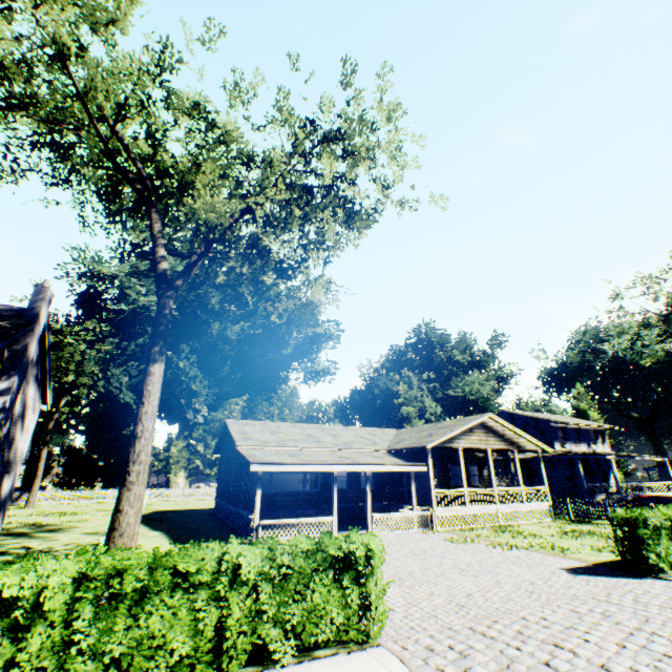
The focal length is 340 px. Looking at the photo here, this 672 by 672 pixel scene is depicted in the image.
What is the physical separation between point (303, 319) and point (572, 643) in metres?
47.9

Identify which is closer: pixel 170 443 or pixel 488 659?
pixel 488 659

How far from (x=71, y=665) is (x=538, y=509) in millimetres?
25784

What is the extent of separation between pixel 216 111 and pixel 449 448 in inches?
902

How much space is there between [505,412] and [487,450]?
23.2m

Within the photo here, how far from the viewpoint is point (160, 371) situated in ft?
32.9

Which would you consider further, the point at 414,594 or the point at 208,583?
the point at 414,594

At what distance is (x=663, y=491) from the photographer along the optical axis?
3350cm

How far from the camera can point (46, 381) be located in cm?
2039

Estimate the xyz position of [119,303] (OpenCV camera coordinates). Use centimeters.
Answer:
(-2462, -364, 3816)

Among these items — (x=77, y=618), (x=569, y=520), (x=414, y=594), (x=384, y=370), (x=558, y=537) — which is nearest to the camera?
(x=77, y=618)

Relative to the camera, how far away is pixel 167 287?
11211 millimetres

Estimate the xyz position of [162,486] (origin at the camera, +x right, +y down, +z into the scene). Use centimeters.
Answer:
(-2950, 2557, 5703)

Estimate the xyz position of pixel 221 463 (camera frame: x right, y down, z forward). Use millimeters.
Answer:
(-9608, 10661, 28078)

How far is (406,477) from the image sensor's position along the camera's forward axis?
21844 millimetres

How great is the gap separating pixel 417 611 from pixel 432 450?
59.1 feet

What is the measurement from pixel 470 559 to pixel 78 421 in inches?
1567

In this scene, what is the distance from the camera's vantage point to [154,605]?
17.0ft

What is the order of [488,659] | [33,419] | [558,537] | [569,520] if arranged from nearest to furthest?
[488,659]
[558,537]
[33,419]
[569,520]

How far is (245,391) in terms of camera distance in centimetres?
5106

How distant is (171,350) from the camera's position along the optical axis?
145 ft

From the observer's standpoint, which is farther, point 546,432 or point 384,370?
point 384,370

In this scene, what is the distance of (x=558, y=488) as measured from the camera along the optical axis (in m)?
34.3
